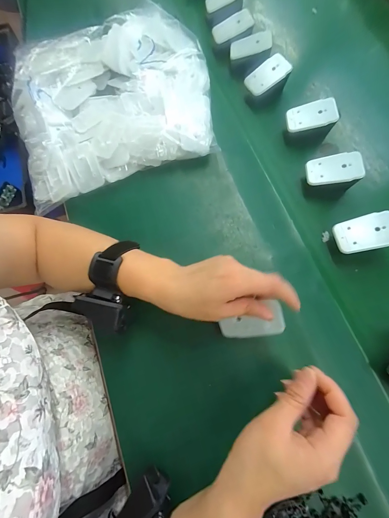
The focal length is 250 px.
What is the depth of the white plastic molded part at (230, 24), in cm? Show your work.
Edges: (213, 39), (252, 17)
True size ≈ 7.9 cm
Size in the image = √((252 − 213)² + (39 − 17)²) = 45 px
Distance from the camera = focal length × true size ÷ size in the image = 250 × 7.9 ÷ 45 = 43.9 cm
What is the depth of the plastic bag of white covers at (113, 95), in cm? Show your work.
Edges: (19, 134), (208, 69)
True size ≈ 31.3 cm
Size in the image = √((208 − 19)² + (134 − 69)²) = 200 px
Distance from the camera = focal length × true size ÷ size in the image = 250 × 31.3 ÷ 200 = 39.1 cm
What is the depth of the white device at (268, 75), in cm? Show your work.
Edges: (249, 91), (286, 59)
True size ≈ 7.7 cm
Size in the image = √((286 − 249)² + (91 − 59)²) = 49 px
Distance from the camera = focal length × true size ÷ size in the image = 250 × 7.7 ÷ 49 = 39.3 cm
